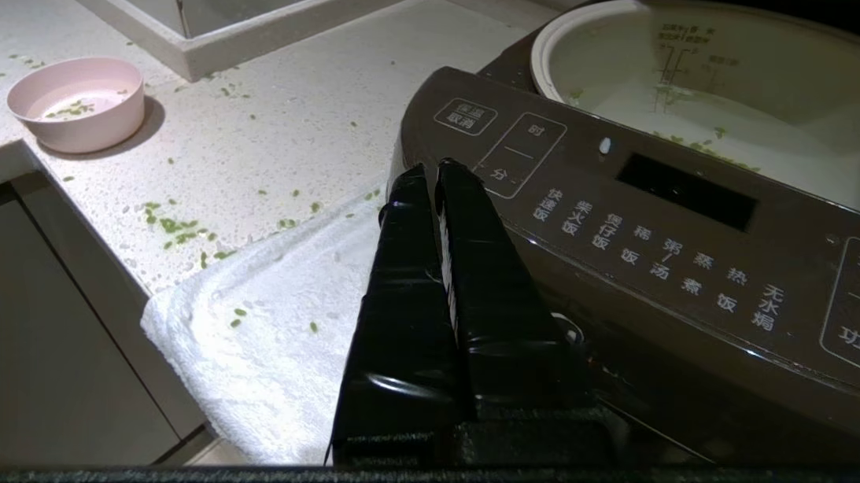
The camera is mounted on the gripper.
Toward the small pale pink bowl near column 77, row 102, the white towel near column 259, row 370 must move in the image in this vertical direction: up.
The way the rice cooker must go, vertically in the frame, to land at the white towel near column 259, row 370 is down.
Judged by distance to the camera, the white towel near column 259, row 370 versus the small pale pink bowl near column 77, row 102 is closer.
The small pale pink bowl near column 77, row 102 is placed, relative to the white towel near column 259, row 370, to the left in this shot.
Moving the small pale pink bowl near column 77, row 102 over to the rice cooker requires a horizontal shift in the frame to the right.
